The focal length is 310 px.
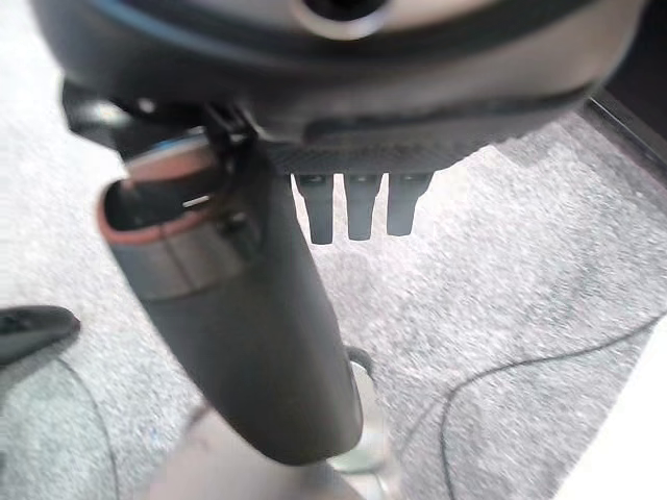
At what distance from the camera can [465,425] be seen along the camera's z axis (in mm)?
450

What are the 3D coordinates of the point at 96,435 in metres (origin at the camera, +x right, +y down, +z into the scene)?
(-0.370, 0.277, 0.491)

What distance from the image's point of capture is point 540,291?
483 millimetres

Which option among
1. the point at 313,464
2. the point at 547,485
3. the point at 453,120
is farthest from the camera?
the point at 547,485

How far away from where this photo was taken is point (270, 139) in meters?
0.06

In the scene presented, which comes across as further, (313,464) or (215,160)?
(313,464)

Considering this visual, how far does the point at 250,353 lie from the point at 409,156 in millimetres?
58

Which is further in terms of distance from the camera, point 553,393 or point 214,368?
point 553,393

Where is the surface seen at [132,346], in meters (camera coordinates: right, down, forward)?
(-0.328, 0.143, 0.518)

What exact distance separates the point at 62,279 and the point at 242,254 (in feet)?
2.17

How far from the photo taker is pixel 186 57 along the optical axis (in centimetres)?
4.6

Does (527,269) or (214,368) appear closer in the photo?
(214,368)

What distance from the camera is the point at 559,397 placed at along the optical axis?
0.45 m

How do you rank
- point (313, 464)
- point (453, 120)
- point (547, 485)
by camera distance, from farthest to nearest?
point (547, 485) → point (313, 464) → point (453, 120)

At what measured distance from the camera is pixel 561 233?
502 millimetres

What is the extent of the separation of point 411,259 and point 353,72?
465mm

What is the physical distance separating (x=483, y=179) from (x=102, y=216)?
1.853ft

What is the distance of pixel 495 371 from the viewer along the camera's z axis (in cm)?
46.2

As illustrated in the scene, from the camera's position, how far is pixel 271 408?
0.08 meters

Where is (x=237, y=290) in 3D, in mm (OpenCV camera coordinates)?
(-20, 6, 64)

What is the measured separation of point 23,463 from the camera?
48.4cm

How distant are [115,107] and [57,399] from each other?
66.3 centimetres

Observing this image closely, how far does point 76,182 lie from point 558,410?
2.844ft
